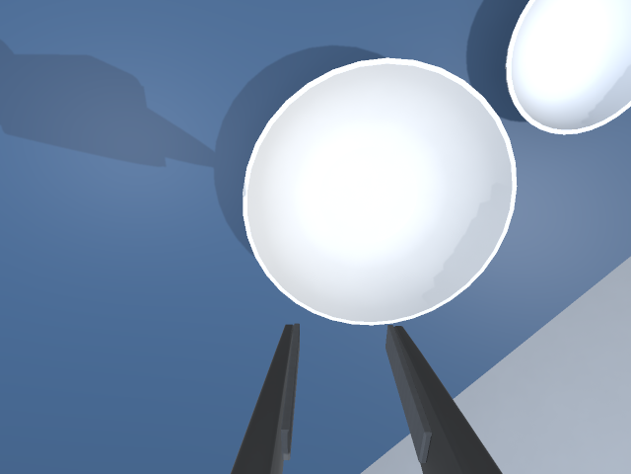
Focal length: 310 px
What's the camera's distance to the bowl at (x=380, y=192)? 25.2 centimetres
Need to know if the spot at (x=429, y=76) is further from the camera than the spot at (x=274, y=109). No
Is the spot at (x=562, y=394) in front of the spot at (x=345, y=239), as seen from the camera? No
